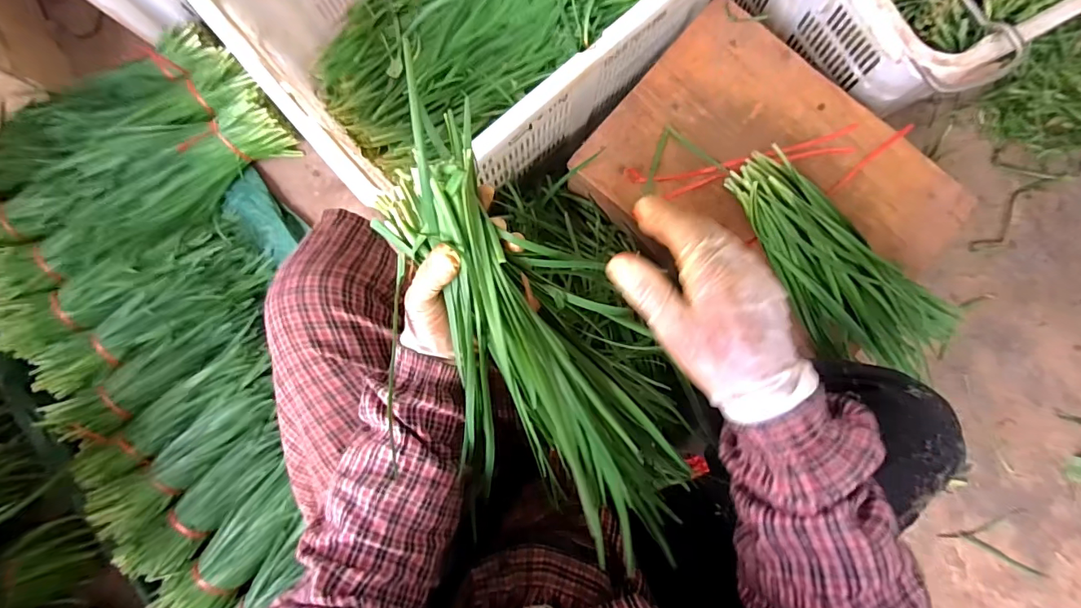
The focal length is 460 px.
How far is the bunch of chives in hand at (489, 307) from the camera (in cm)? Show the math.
Opposite edges: (405, 37), (604, 564)
Actual span ≈ 42.8 cm
Span in the image = √((604 − 405)² + (564 − 37)²) = 563 px
Depth = focal length × actual span ÷ span in the image = 460 × 42.8 ÷ 563 = 35.0 cm
